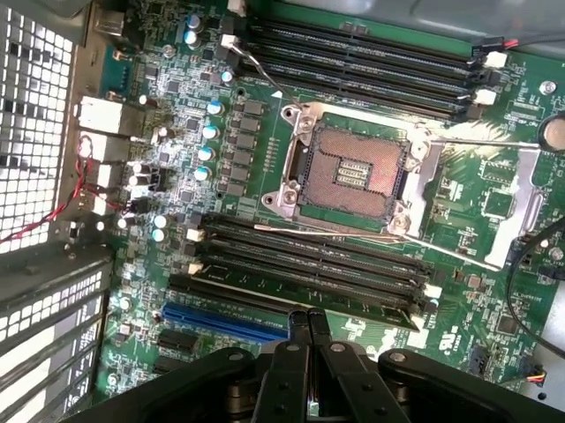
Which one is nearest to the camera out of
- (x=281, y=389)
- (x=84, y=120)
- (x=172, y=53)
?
(x=281, y=389)

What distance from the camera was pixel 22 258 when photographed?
181 mm

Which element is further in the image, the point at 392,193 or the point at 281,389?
the point at 392,193

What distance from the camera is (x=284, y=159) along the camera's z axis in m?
0.218

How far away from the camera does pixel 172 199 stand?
228 mm

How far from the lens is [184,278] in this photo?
22.7 cm

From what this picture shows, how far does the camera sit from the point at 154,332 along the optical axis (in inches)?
9.49

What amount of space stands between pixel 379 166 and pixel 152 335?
191mm

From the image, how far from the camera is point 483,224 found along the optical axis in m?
0.213

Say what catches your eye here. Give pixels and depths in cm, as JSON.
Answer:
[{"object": "motherboard", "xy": [266, 176], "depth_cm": 22.1}, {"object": "ram", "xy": [300, 292], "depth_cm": 21.1}, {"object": "open processor socket", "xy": [349, 172], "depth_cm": 21.6}]

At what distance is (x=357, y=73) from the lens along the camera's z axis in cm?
20.6

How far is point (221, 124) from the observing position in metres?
0.219

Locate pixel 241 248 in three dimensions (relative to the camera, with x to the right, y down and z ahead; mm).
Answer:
(-26, 22, 226)

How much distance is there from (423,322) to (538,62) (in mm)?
171

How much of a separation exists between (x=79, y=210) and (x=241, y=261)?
0.106 m

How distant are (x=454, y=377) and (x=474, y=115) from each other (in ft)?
0.497

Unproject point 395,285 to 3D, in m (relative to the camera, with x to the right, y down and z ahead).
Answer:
(0.072, 0.044, 0.220)

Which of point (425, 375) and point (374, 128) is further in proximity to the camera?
point (374, 128)
